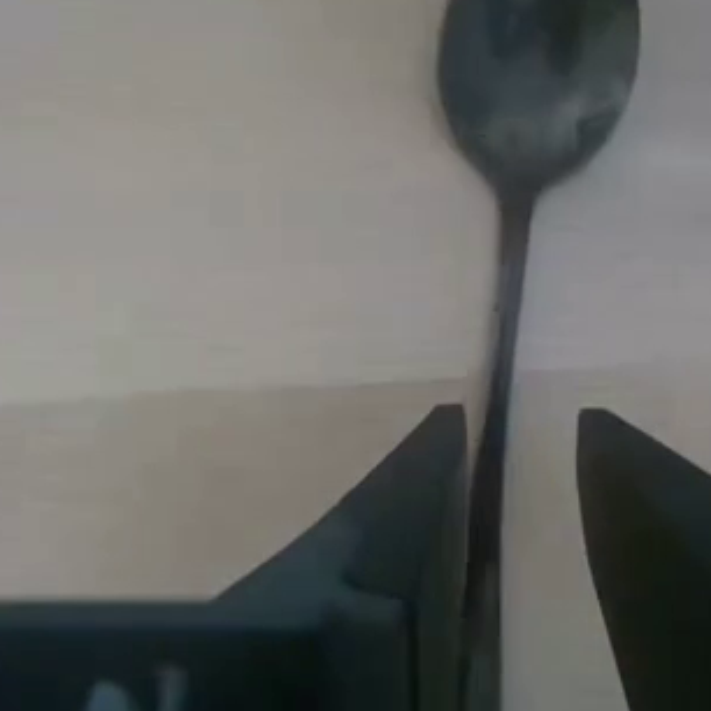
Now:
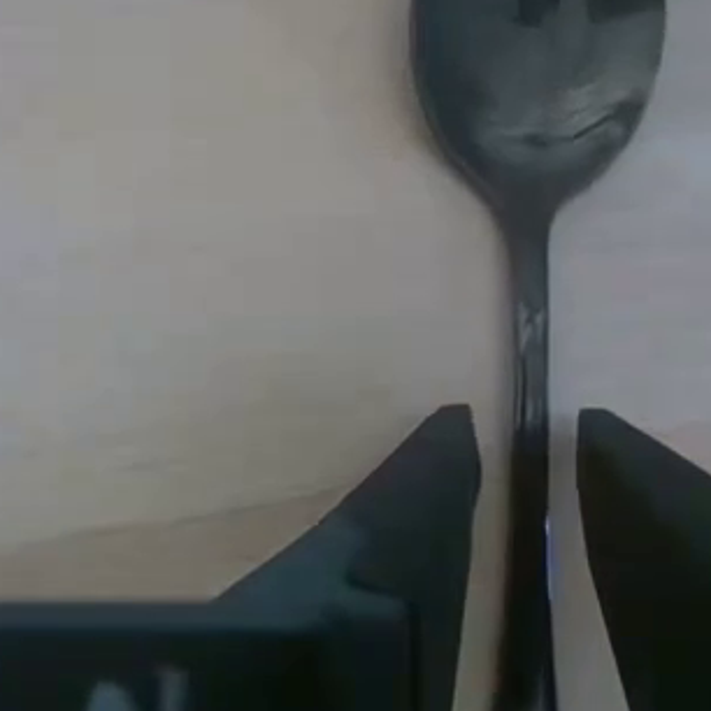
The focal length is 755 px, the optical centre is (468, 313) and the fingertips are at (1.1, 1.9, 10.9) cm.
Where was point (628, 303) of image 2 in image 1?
[602, 269]
